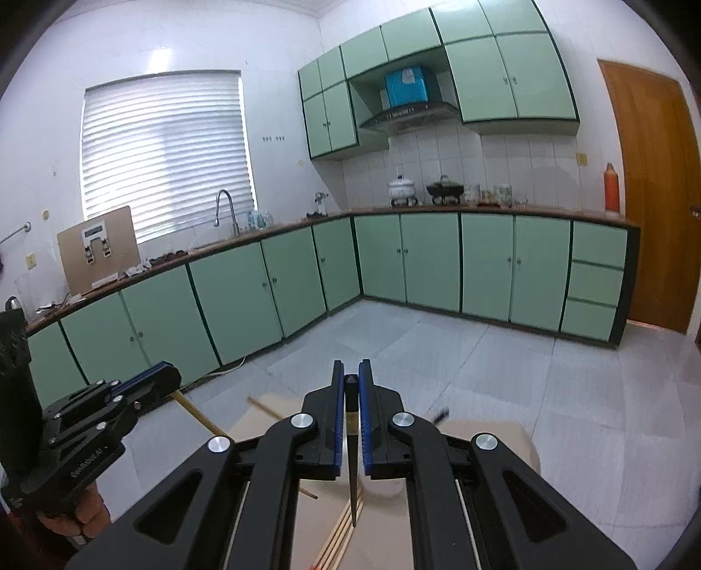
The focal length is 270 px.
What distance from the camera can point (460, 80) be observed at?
3.995 ft

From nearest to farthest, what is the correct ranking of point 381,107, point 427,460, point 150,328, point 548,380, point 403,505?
point 427,460, point 403,505, point 548,380, point 150,328, point 381,107

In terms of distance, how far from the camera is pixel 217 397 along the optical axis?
136.3cm

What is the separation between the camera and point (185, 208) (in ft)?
5.534

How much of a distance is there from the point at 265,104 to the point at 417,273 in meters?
2.072

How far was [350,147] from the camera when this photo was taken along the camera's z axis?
2.107 metres

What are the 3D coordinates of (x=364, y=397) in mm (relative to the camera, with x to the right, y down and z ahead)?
(5, 37, 97)

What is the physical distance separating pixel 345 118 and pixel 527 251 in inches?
70.71

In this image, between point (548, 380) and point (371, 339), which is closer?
point (548, 380)

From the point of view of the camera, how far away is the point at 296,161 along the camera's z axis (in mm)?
2322

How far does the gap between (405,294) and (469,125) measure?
139.2 cm

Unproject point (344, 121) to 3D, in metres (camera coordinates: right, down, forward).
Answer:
(-0.054, -1.539, 1.972)

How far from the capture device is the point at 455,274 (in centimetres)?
176.6

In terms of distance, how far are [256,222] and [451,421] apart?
7.029 ft

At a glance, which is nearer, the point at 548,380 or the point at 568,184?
the point at 548,380

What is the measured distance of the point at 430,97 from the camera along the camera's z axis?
5.269 ft

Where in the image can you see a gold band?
(352, 422)

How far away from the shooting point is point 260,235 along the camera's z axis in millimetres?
1616
